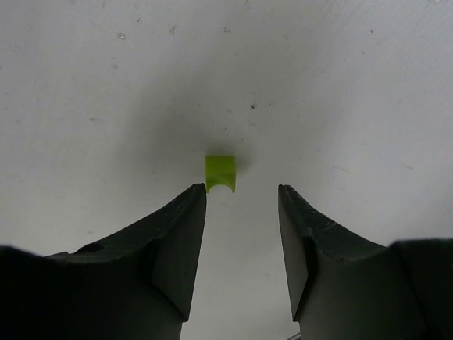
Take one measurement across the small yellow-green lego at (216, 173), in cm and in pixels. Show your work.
Physical size ≈ 1.6 cm
Edge pixels: (205, 173), (236, 173)
Size in the image = 236 − 205 = 31 px
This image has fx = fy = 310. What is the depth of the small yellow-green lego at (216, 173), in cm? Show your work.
Depth = focal length × physical size ÷ size in the image = 310 × 1.6 ÷ 31 = 16.0 cm
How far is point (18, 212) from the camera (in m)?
0.177
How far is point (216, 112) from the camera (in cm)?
14.6
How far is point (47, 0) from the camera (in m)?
0.107
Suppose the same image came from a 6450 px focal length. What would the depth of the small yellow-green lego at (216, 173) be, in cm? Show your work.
Depth = focal length × physical size ÷ size in the image = 6450 × 1.6 ÷ 31 = 332.9 cm
